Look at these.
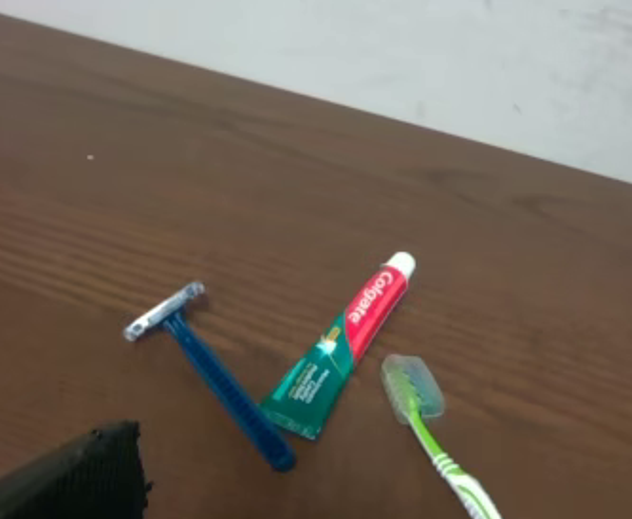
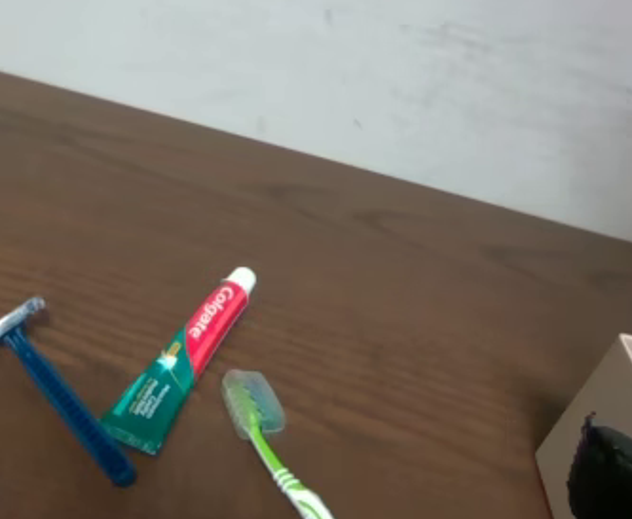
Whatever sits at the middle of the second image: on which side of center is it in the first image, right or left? Right.
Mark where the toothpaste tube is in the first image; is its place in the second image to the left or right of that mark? Left.
